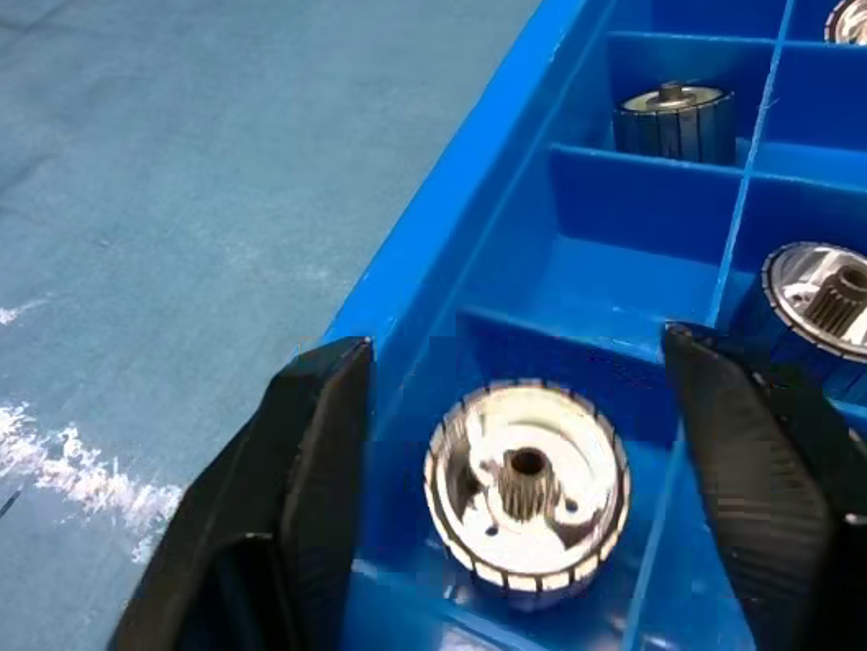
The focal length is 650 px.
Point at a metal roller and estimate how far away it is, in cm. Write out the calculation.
Location: (526, 474)
Edge pixels: (451, 409), (602, 561)
Span in pixels = sqrt((602 - 451)^2 + (561 - 409)^2) = 214 px
Real span ≈ 4.2 cm
Distance = focal length * real span / span in pixels = 650 * 4.2 / 214 = 12.8 cm
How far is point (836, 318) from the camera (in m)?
0.147
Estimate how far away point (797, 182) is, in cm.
16.7
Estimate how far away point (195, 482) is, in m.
0.069
